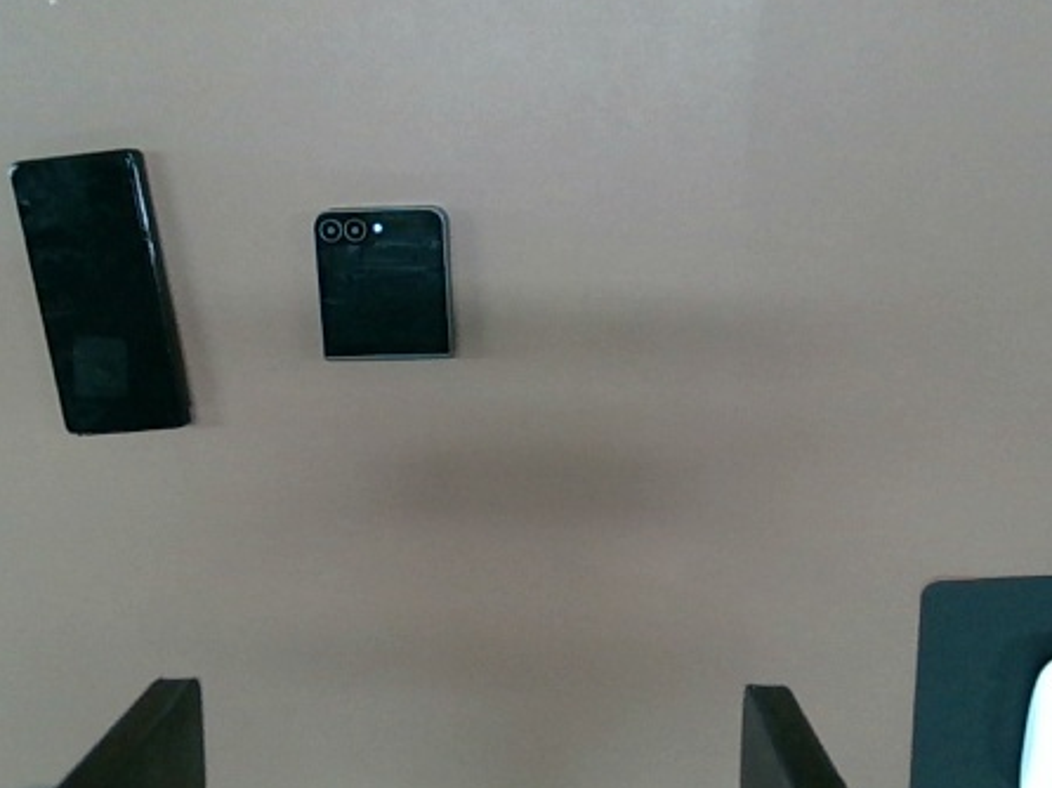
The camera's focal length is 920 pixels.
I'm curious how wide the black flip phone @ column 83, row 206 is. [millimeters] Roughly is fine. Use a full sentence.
The real-world width of the black flip phone @ column 83, row 206 is close to 75 millimetres.
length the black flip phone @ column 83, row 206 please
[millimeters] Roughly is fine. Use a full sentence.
Measured along its longest side, the black flip phone @ column 83, row 206 is about 156 millimetres.
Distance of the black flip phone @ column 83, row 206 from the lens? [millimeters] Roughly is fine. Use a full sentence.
The distance between the lens and the black flip phone @ column 83, row 206 is 496 millimetres.
